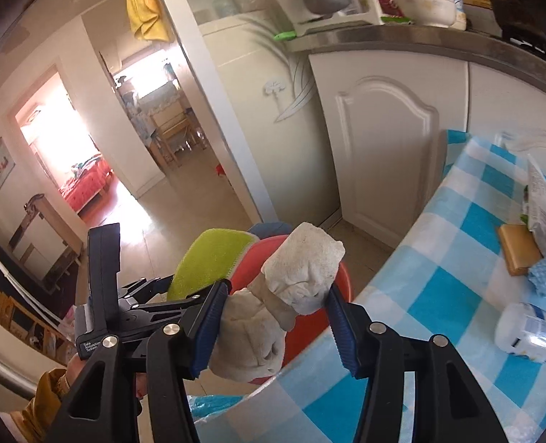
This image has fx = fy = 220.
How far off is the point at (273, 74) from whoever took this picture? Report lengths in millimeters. 534 millimeters
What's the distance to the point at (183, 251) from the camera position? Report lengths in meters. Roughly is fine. 1.27 meters
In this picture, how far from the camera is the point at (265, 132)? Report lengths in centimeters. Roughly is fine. 61 centimeters
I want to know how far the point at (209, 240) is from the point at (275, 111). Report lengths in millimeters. 487 millimeters
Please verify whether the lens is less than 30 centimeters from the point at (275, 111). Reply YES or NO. NO
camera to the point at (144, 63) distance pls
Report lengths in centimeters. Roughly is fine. 273 centimeters
